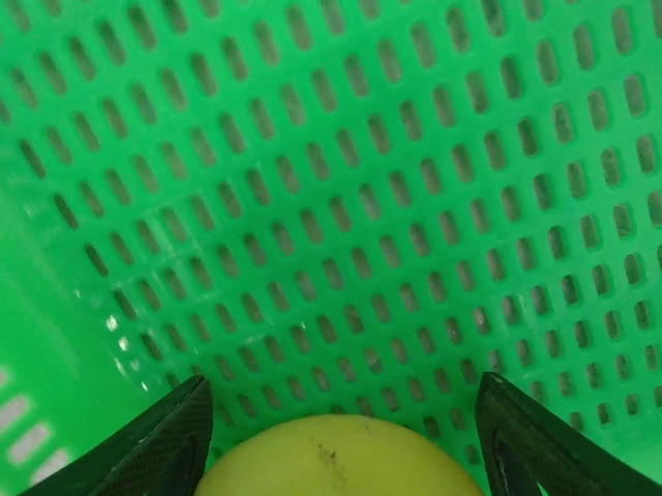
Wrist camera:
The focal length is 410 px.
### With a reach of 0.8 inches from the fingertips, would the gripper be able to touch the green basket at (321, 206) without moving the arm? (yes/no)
no

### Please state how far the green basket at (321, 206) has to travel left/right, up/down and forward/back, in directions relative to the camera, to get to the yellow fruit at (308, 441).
0.1 inches to the left, then 1.8 inches down, then 0.3 inches back

